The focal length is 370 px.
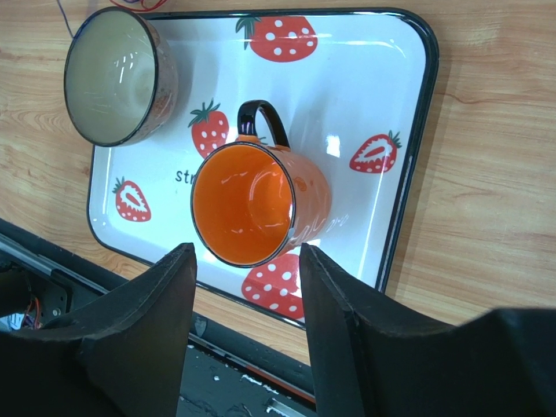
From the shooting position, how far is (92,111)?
14.81 inches

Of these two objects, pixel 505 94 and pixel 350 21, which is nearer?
pixel 505 94

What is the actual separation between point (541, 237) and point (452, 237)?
0.054m

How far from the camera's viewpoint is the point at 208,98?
1.221ft

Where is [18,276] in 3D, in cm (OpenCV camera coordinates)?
(-37.2, 9.8, 50.3)

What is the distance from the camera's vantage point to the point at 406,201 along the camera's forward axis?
0.991ft

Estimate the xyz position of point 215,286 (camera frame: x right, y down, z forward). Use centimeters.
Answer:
(-6.4, 7.9, 37.5)

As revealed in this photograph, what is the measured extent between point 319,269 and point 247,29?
30.0cm

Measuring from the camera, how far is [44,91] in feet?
1.607

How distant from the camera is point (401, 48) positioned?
11.29 inches

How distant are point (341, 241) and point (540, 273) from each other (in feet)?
0.452

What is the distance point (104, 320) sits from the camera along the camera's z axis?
0.227 ft

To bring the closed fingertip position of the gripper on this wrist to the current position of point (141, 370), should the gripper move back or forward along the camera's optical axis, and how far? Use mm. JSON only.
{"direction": "back", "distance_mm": 76}

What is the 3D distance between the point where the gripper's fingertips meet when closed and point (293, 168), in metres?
0.122

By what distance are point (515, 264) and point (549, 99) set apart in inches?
4.45

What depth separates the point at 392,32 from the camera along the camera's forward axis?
28.7cm

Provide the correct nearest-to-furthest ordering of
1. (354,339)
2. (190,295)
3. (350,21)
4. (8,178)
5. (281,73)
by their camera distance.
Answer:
(354,339), (190,295), (350,21), (281,73), (8,178)

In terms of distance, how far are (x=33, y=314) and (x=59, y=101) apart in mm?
311

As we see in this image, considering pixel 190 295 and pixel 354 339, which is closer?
pixel 354 339

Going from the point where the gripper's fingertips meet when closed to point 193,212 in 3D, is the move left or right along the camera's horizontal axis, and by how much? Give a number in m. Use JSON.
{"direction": "left", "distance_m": 0.052}

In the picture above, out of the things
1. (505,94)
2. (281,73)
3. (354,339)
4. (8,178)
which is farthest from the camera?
(8,178)

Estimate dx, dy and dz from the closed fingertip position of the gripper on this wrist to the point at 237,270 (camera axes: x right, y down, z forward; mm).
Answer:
(-28, 45, 221)

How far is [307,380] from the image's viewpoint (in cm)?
35.6

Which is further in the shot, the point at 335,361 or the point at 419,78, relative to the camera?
the point at 419,78

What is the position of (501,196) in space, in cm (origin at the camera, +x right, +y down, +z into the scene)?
(15.7, -0.9, 27.6)

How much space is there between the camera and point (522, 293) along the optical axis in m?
0.275

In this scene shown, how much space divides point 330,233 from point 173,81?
199 millimetres
